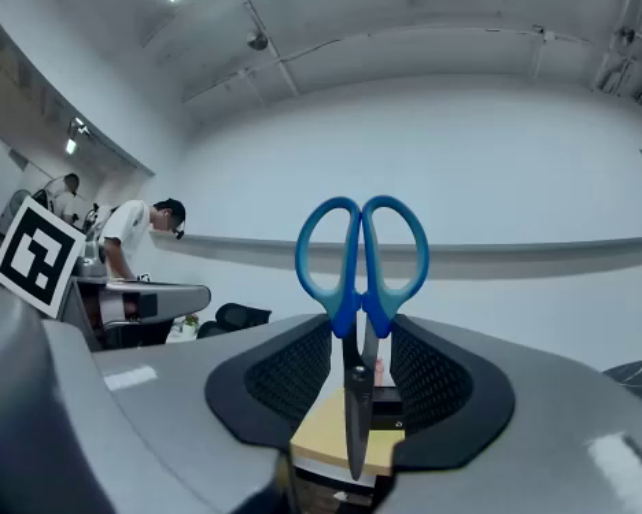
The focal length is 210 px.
Q1. What's the range from the camera to point (340, 50)?
Options: 5.54 metres | 2.58 metres | 1.21 metres | 0.56 metres
A1. 1.21 metres

Q2. Depth estimate for point (362, 84), please.
Options: 0.69 metres | 1.00 metres | 1.46 metres | 0.47 metres
A2. 1.46 metres

Q3. i need the depth for point (439, 140)
Options: 0.60 metres | 1.02 metres | 1.76 metres
A3. 1.02 metres

Q4. Which one is more distant from the lens: point (233, 315) or point (290, 259)?
Options: point (290, 259) | point (233, 315)
A4. point (290, 259)

Q5. Report the point-to-point distance between point (362, 84) and point (340, 50).
Options: 0.38 metres | 0.18 metres | 0.26 metres
A5. 0.38 metres

Q6. Depth to point (288, 224), please.
Options: 1.29 metres | 0.81 metres
A6. 1.29 metres

Q7. Tell me the distance from the viewpoint to point (383, 228).
Options: 1.03 metres | 0.51 metres
A7. 1.03 metres

